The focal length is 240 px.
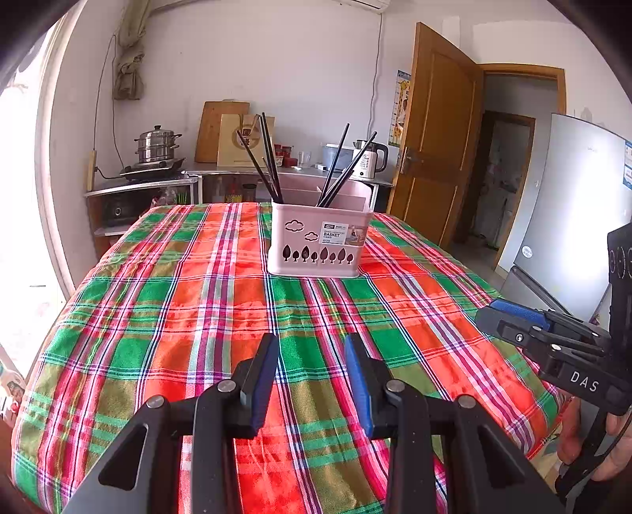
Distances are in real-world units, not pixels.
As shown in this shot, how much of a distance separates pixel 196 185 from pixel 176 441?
1.28 meters

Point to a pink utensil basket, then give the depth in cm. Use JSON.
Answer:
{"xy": [320, 241], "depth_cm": 35.2}

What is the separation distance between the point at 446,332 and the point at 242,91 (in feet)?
5.68

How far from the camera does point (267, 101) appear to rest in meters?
1.30

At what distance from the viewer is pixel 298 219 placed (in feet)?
1.08

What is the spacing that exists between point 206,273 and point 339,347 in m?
0.22

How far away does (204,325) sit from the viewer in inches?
9.90

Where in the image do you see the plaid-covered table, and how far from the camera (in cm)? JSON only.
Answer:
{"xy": [198, 316], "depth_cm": 26.1}

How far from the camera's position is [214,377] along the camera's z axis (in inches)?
7.80

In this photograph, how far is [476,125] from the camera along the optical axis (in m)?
1.33

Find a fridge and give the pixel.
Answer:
(573,222)

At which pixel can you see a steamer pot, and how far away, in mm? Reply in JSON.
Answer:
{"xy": [156, 148], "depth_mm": 1012}

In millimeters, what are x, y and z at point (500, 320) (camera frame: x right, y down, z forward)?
(129, 30, 129)

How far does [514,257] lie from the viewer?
7.031 ft

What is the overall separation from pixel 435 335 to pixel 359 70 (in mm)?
1889

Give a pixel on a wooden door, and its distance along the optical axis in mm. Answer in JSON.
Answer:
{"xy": [435, 135], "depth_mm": 1272}

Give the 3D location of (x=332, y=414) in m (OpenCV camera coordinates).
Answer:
(0.017, 0.119, 0.187)

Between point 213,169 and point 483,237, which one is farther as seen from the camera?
point 483,237

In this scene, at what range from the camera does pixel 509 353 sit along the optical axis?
0.26 m

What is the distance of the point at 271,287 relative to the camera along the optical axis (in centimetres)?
33.1

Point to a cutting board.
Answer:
(217, 131)

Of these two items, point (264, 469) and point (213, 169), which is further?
point (213, 169)

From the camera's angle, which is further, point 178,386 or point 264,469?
point 178,386
